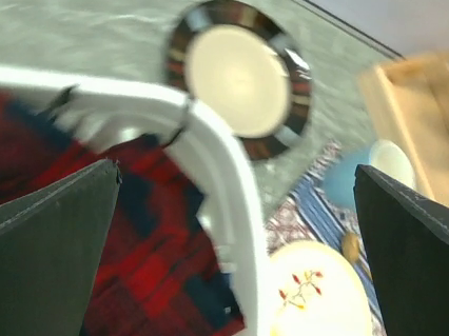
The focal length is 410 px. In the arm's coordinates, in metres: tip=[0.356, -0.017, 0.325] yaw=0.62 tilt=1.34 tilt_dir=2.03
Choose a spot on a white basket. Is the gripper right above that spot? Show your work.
White basket: at (111, 112)
Spot straight below the gripper: (62, 246)
Offset right in the image: about -0.006 m, after correcting for the viewing angle (in raw pixels, the point is right of the landing spot)
Offset up in the image: about 0.086 m
Image right, in the arm's axes = (cos(yaw), sin(yaw)) = (cos(0.62), sin(0.62)) = (0.814, 0.581)
Image up, in the arm's axes = (-sin(yaw), cos(yaw)) = (-0.581, 0.814)
Move = offset right * image right + offset up * image up = -0.006 * (0.814, 0.581) + 0.086 * (-0.581, 0.814) = (-0.055, 0.067) m
Target = tip + move = (0.356, -0.017) + (-0.055, 0.067) = (0.301, 0.050) m
Length of the move = sqrt((-0.055)^2 + 0.067^2) = 0.087 m
Lined up (within 0.02 m)? 0.087 >= 0.02, so no
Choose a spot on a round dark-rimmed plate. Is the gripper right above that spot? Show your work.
Round dark-rimmed plate: at (230, 56)
Spot straight below the gripper: (62, 246)
Offset right in the image: about 0.165 m
Offset up in the image: about 0.258 m
Image right, in the arm's axes = (cos(yaw), sin(yaw)) = (cos(0.62), sin(0.62)) = (0.814, 0.581)
Image up, in the arm's axes = (-sin(yaw), cos(yaw)) = (-0.581, 0.814)
Move = offset right * image right + offset up * image up = 0.165 * (0.814, 0.581) + 0.258 * (-0.581, 0.814) = (-0.016, 0.306) m
Target = tip + move = (0.356, -0.017) + (-0.016, 0.306) = (0.340, 0.289) m
Length of the move = sqrt((-0.016)^2 + 0.306^2) = 0.306 m
Lined up (within 0.02 m)? 0.306 >= 0.02, so no
